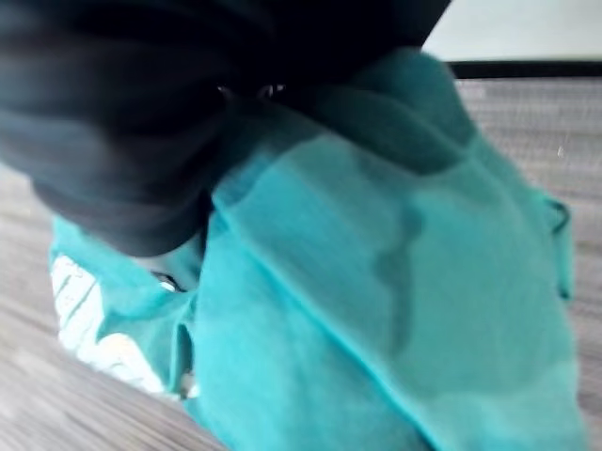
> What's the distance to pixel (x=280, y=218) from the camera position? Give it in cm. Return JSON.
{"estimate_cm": 7.2}
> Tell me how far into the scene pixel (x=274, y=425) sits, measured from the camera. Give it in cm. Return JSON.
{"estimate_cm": 6.9}
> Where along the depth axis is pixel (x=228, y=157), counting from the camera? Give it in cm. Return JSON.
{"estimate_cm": 7.6}
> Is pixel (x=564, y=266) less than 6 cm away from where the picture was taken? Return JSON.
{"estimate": false}
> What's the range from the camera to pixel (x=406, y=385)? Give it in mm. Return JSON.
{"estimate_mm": 64}
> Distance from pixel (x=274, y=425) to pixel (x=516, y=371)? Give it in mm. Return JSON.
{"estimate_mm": 60}
